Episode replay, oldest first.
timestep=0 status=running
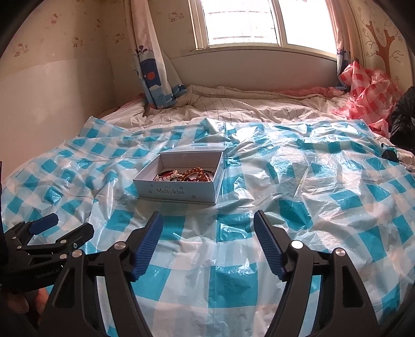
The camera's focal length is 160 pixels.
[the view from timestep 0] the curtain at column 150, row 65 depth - 0.816 m.
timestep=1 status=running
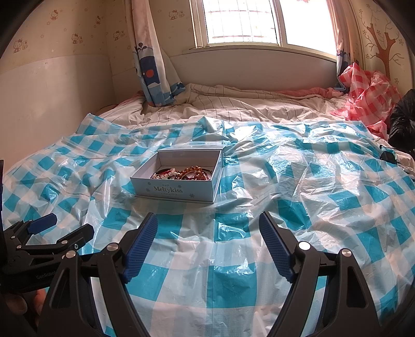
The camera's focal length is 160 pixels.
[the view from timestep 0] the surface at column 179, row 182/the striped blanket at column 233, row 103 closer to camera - The surface at column 179, row 182.
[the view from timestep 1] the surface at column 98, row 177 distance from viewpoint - 0.399 m.
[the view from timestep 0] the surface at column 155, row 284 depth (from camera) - 0.158 m.
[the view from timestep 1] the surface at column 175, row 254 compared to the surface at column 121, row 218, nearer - The surface at column 175, row 254.
